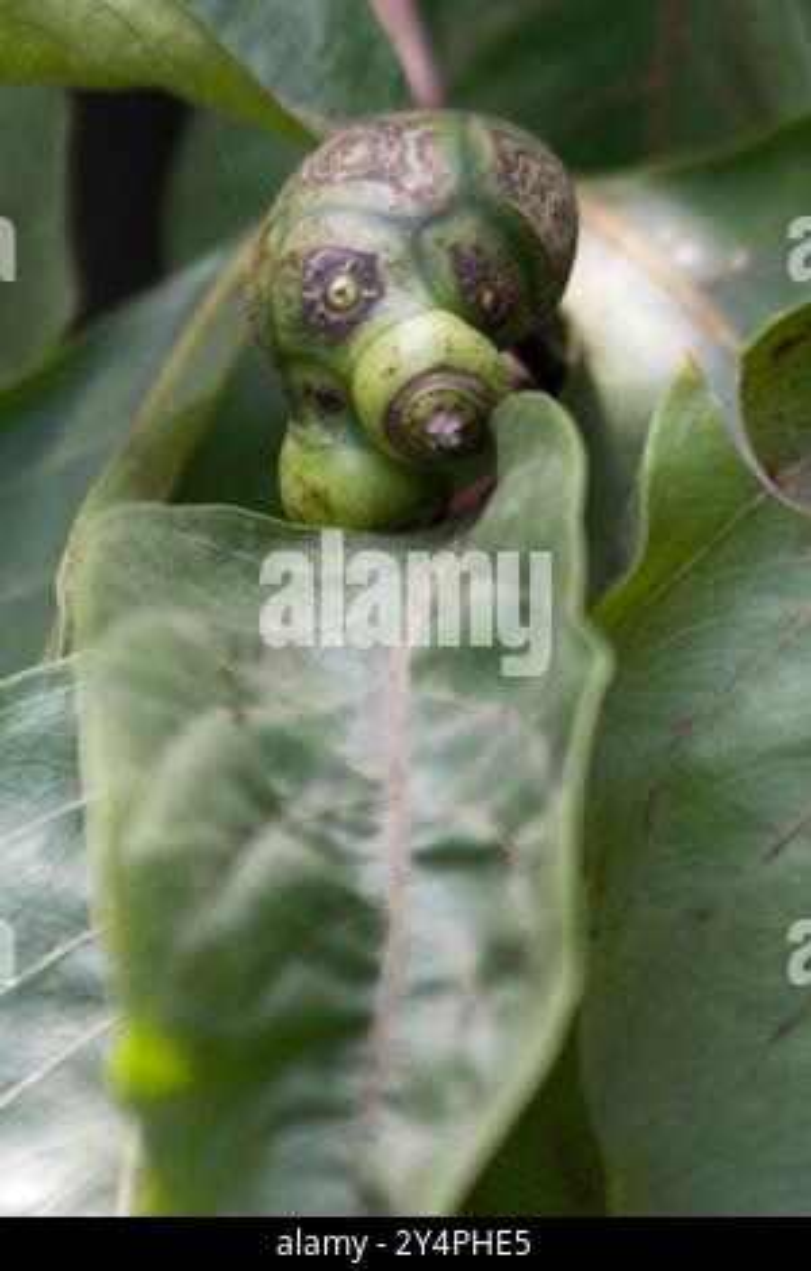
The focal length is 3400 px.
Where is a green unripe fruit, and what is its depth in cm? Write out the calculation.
Location: (406, 306)
Edge pixels: (331, 523), (471, 117)
Apparent size = sqrt((471 - 331)**2 + (523 - 117)**2) = 429 px
Physical size ~ 5.2 cm
Distance from the camera = focal length * physical size / apparent size = 3400 * 5.2 / 429 = 41.2 cm
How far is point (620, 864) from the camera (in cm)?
40.4
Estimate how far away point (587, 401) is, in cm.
48.4
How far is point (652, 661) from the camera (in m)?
0.41
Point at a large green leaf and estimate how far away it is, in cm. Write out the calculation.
Location: (331, 858)
Edge pixels: (323, 1207), (355, 542)
Apparent size = sqrt((355 - 323)**2 + (1207 - 542)**2) = 666 px
Physical size ~ 6.9 cm
Distance from the camera = focal length * physical size / apparent size = 3400 * 6.9 / 666 = 35.2 cm
